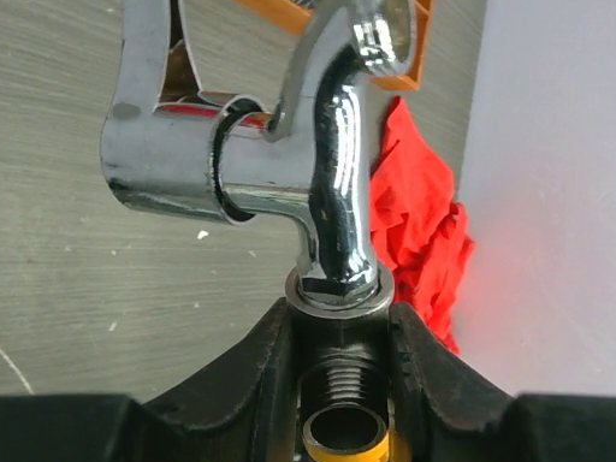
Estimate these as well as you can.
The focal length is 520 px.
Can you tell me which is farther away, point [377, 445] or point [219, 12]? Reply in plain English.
In this photo, of point [377, 445] and point [219, 12], the more distant one is point [219, 12].

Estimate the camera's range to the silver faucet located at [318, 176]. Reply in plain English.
The camera sees the silver faucet located at [318, 176] at a depth of 10.6 cm.

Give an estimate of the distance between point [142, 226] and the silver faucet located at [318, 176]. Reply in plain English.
The real-world distance between point [142, 226] and the silver faucet located at [318, 176] is approximately 33.6 cm.

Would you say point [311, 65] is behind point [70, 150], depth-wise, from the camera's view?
No

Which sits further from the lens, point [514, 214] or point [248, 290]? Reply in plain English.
Of point [248, 290] and point [514, 214], the more distant from the viewpoint is point [514, 214].

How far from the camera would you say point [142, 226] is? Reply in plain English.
Point [142, 226] is at a depth of 41.6 cm.

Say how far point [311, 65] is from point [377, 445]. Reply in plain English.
From point [311, 65] to point [377, 445] it is 8.8 cm.

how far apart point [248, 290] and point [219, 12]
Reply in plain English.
As the crow flies, point [248, 290] to point [219, 12] is 25.0 cm.

